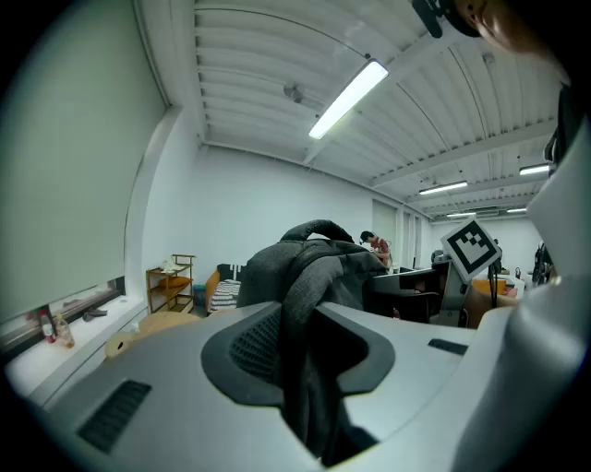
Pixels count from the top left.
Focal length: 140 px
Question: How far does the camera sit from the spot at (x=254, y=148)?
A: 2.56 m B: 4.08 m
Answer: A: 2.56 m

Question: How far apart, point to point, are the spot at (x=355, y=198) and the spot at (x=174, y=186)?
A: 13.41 m B: 4.14 m C: 7.45 m
Answer: B: 4.14 m

Question: Is the spot at (x=174, y=186) further back in the scene than the spot at (x=223, y=247)?
A: No B: Yes
Answer: A: No

Question: Next: the spot at (x=189, y=159) or the spot at (x=409, y=185), which is closer to the camera?
A: the spot at (x=189, y=159) B: the spot at (x=409, y=185)
Answer: A: the spot at (x=189, y=159)

Question: What's the z-distance of the spot at (x=223, y=188) from the camera?
A: 1.21 m B: 2.53 m C: 10.94 m D: 5.26 m
Answer: B: 2.53 m

Question: Estimate the camera's range to the spot at (x=355, y=198).
A: 5.41 m B: 3.79 m C: 1.86 m D: 2.65 m
Answer: B: 3.79 m

Question: Give an estimate of the distance between the spot at (x=223, y=188) and the spot at (x=254, y=148).
A: 0.28 m B: 2.01 m C: 1.05 m D: 0.54 m
Answer: C: 1.05 m

